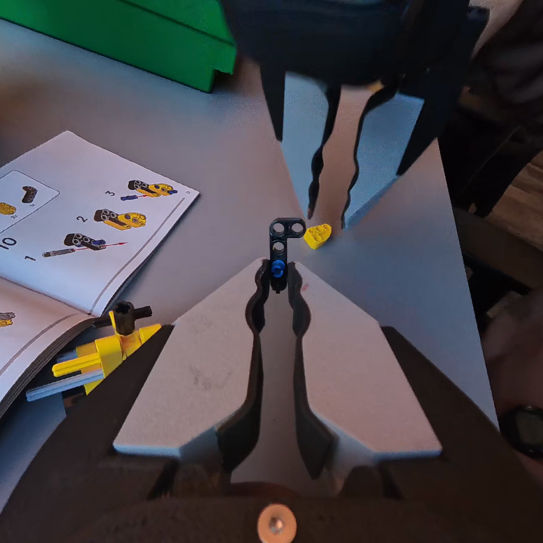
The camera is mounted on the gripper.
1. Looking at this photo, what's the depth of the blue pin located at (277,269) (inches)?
5.5 inches.
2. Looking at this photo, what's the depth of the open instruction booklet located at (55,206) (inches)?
8.0 inches.
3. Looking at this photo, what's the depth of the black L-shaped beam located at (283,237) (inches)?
5.6 inches.
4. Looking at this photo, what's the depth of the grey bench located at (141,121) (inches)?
11.2 inches.
